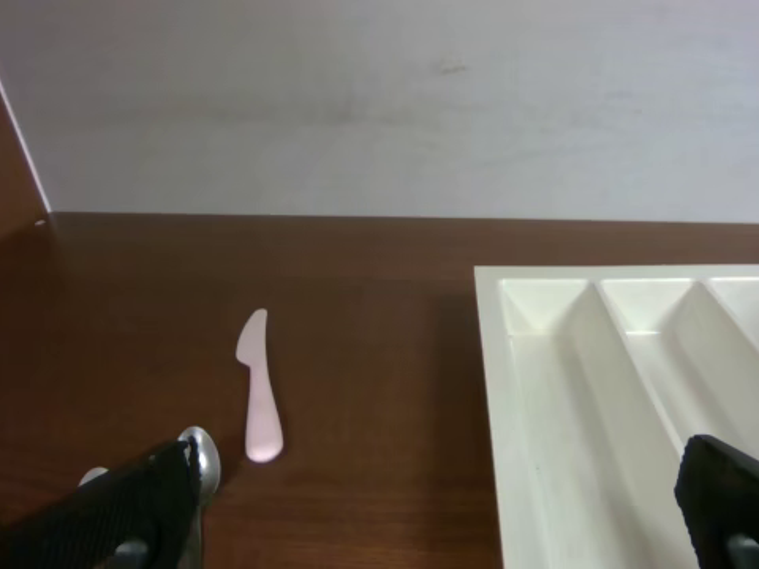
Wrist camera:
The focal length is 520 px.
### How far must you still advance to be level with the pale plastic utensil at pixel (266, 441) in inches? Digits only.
6.5

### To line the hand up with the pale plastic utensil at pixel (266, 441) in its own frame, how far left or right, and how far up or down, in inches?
left 4.1; down 5.8

